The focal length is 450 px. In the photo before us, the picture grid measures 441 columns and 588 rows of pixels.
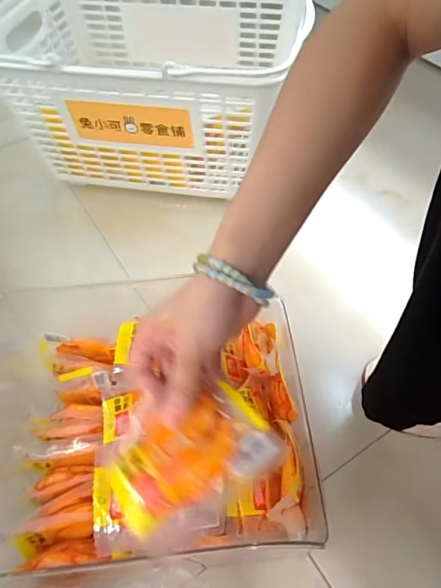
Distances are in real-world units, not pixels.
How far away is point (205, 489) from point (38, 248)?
519 millimetres

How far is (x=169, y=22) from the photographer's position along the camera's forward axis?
74.9 centimetres

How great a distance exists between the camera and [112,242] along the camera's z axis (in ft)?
2.28

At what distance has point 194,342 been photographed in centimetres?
30.1

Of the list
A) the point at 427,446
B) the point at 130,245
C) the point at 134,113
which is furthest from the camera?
the point at 130,245

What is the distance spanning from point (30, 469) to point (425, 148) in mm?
650

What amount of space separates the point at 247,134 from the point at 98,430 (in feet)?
1.32

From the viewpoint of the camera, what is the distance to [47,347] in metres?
0.49

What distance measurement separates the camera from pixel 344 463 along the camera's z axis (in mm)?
485

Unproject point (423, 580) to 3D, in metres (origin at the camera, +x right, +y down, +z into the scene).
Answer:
(0.192, 0.269, 0.421)

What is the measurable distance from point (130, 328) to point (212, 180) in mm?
304

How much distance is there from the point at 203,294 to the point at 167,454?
4.24 inches

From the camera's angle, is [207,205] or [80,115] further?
[207,205]

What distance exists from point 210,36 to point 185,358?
25.48 inches

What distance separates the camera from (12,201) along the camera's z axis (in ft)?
2.41

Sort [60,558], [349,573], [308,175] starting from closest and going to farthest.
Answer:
[308,175] → [60,558] → [349,573]

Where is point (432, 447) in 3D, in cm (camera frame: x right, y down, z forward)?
(23.1, 16.7, 48.4)

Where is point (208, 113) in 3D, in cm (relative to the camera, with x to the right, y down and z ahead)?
(-1.6, -23.0, 56.4)

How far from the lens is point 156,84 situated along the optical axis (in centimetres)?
53.8

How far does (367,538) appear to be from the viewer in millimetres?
446

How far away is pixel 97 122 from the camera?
62.2 centimetres

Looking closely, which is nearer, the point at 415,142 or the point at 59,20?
the point at 415,142

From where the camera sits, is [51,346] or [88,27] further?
[88,27]
